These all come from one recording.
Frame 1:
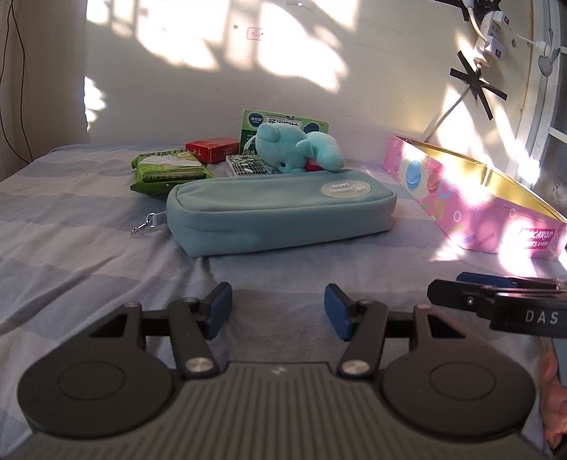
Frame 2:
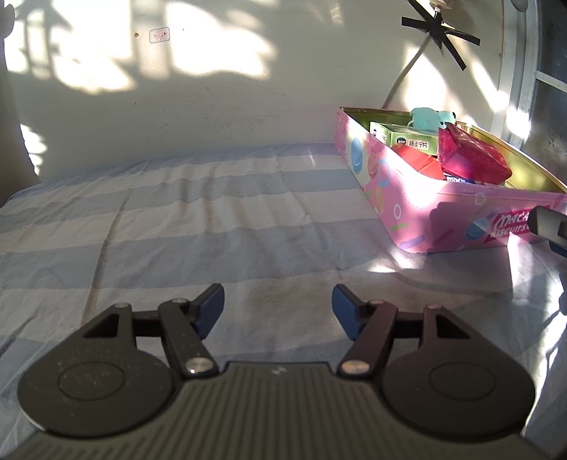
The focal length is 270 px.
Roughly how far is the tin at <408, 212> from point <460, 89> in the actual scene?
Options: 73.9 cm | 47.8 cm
47.8 cm
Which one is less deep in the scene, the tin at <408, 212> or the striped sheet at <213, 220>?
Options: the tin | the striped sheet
the tin
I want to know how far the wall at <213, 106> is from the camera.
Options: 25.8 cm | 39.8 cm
39.8 cm
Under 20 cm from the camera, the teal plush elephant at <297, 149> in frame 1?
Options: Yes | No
No
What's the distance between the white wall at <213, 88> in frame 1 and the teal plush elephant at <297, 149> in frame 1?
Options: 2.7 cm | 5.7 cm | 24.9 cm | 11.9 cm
24.9 cm
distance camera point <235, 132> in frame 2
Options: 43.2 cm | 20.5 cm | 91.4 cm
43.2 cm
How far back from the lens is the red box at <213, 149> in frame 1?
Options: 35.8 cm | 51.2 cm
35.8 cm
